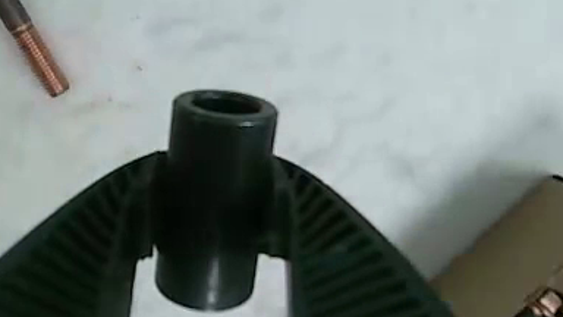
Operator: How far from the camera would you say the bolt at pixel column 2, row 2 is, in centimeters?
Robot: ~23.4 centimeters
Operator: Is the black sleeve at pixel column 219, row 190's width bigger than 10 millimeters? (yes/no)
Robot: yes
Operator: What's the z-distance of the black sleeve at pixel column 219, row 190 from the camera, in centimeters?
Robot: ~11.8 centimeters
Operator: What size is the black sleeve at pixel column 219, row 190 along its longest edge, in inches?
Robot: ~1.6 inches
